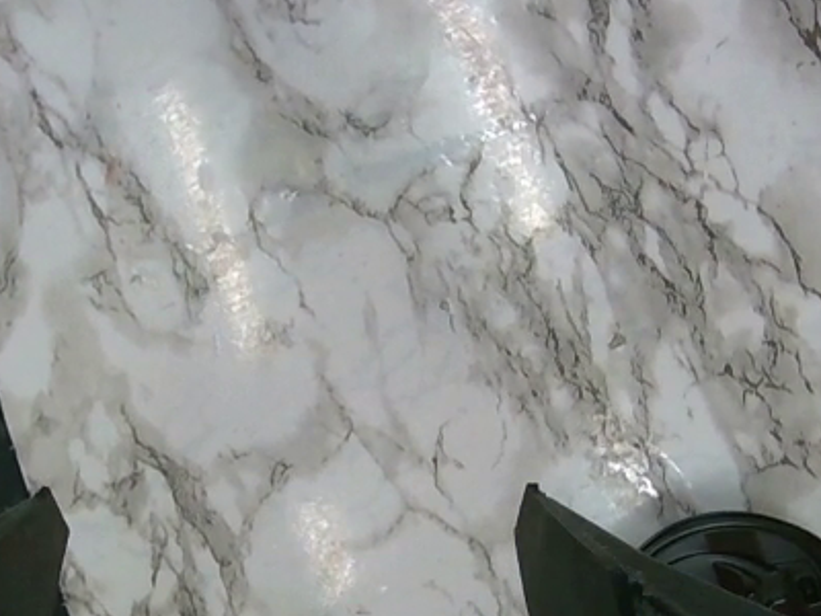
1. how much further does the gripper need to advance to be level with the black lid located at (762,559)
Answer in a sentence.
The forward offset of the black lid located at (762,559) from the gripper's fingertips along the gripper's pointing direction is 6.8 centimeters.
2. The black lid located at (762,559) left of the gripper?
no
